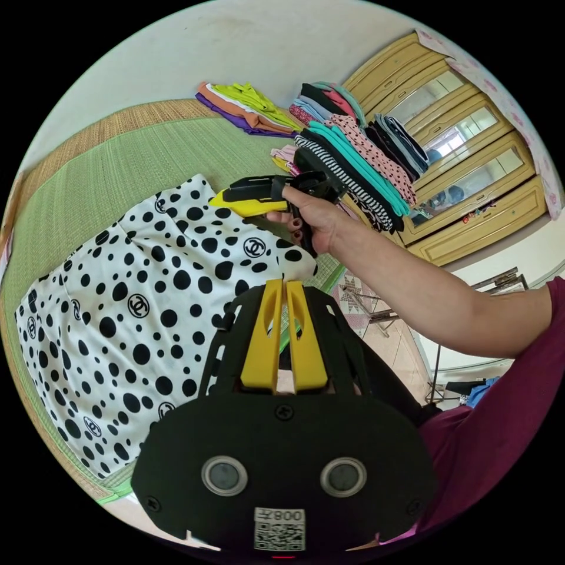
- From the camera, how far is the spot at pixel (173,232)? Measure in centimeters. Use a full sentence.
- Looking through the camera, the spot at pixel (173,232) is about 30.9 centimeters away.
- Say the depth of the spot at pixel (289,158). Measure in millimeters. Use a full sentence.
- Relative to the camera, the spot at pixel (289,158) sits at a depth of 594 millimeters.
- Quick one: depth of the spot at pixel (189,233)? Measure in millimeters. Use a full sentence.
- From the viewpoint of this photo, the spot at pixel (189,233) is 323 millimeters away.
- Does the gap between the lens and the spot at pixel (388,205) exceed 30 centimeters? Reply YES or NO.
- YES.
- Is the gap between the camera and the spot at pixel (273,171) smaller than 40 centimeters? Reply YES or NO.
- NO.
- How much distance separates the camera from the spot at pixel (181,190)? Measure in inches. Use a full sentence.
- The distance from the camera to the spot at pixel (181,190) is 13.1 inches.
